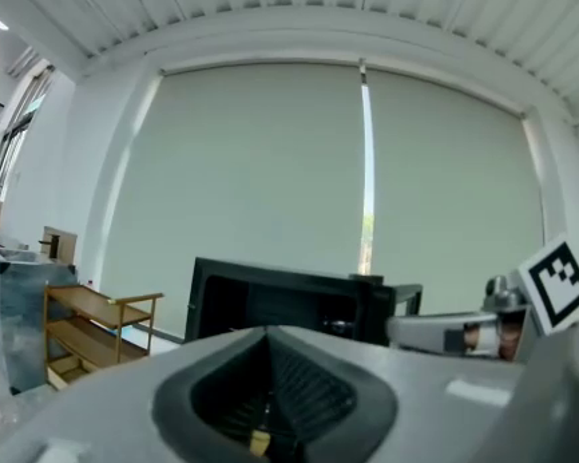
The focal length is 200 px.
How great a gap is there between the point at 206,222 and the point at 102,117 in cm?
127.7

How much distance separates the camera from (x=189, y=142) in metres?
1.179

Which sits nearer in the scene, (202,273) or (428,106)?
(202,273)

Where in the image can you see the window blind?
(264, 183)

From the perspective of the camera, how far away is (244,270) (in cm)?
38.8

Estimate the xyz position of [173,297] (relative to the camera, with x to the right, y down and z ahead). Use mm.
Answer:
(-686, 405, 1045)

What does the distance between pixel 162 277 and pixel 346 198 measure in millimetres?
1187

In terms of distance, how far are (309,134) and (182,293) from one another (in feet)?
4.036

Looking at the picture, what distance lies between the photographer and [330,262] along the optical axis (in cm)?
107.0

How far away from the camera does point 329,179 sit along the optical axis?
1.129m

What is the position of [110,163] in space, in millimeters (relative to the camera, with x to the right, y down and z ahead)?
(-1224, -480, 1026)

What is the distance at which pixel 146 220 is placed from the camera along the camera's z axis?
1.109m

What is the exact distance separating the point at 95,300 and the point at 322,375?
4.158 feet

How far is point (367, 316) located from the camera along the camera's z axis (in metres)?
0.340

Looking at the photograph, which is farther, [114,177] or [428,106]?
[428,106]

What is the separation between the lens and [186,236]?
3.588ft

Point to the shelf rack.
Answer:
[96, 320]

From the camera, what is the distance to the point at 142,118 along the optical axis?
1.216 metres

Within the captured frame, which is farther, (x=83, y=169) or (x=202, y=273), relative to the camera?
(x=83, y=169)
